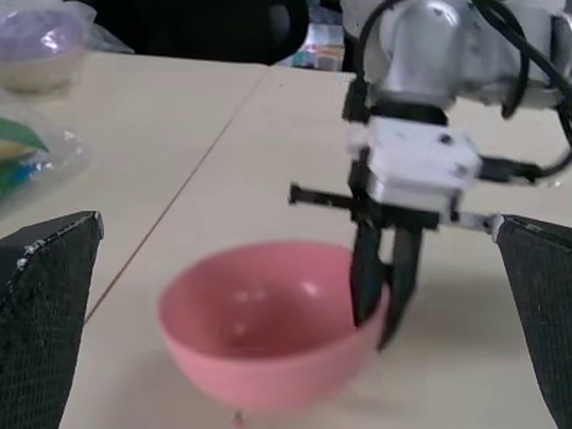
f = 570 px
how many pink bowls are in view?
Just one
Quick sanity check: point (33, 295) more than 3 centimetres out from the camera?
Yes.
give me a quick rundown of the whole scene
A white and grey robot arm with a dark gripper has its fingers at the rim of a pink bowl over a pale tabletop. Clear plastic bags with items in them sit at the left, and dark textured gripper fingers show at both side edges. The image is a bit blurry, with some dark objects in the background.
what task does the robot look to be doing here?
Gripping or handling a bowl
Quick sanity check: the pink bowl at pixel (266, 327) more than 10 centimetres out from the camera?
Yes.
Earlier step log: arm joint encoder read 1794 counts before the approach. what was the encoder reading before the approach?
It read 1794 counts.
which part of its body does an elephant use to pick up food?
An elephant picks up food with its trunk.
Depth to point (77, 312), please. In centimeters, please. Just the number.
8.8
